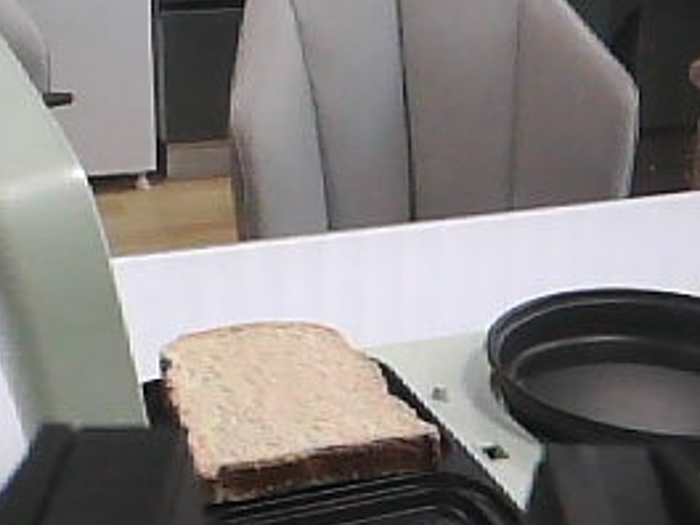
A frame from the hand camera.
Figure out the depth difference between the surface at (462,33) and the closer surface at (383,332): 674 millimeters.
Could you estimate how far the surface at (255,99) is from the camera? 1377 millimeters.
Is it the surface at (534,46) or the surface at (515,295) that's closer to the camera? The surface at (515,295).
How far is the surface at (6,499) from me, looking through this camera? 98 millimeters.
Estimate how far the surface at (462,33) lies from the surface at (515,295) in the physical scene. 680 millimeters.
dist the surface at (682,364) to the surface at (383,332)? 221 millimeters.
